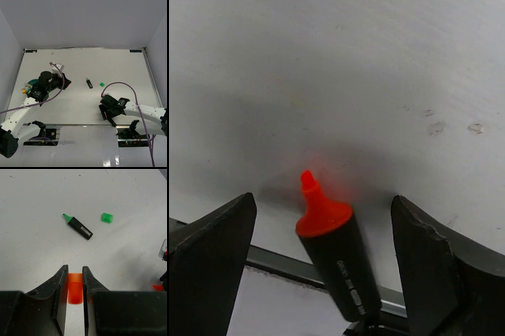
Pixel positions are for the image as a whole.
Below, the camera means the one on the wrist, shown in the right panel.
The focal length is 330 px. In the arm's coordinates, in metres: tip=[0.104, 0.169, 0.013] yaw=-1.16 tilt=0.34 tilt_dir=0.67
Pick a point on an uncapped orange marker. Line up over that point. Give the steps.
Uncapped orange marker: at (338, 262)
Where the gripper would land: (322, 203)
Error right in the picture ≈ 0.009 m
Error up in the picture ≈ -0.022 m
Picture right, in the arm's axes = (cos(yaw), sin(yaw)) = (cos(-1.16), sin(-1.16)) = (0.399, -0.917)
Picture up, in the arm's axes = (-sin(yaw), cos(yaw)) = (0.917, 0.399)
Move = error right × picture right + error up × picture up = 0.009 × (0.399, -0.917) + (-0.022) × (0.917, 0.399) = (-0.017, -0.017) m
Goal = tip + move = (0.104, 0.169) + (-0.017, -0.017) = (0.087, 0.152) m
Distance to move = √((-0.017)² + (-0.017)²) = 0.024 m
Already lined up (within 0.02 m)? 0.024 ≥ 0.02, so no
